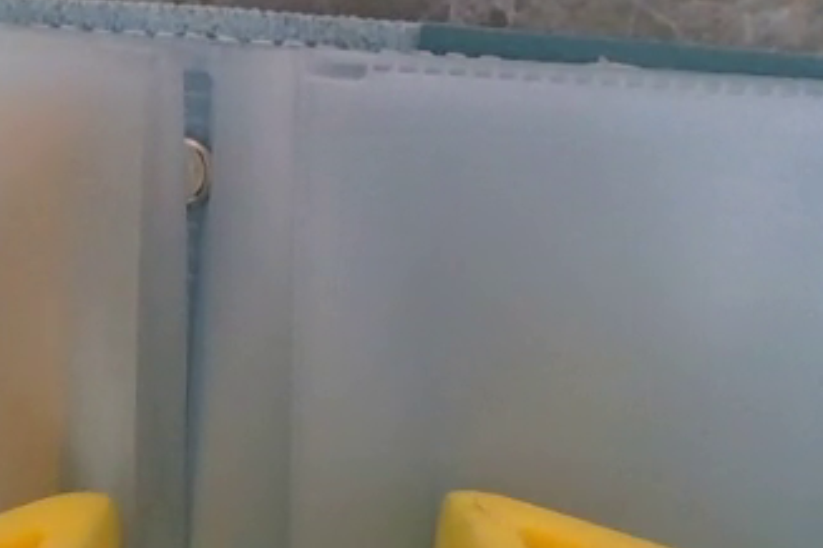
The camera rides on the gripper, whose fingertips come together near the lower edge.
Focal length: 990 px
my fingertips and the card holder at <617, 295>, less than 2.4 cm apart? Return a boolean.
false

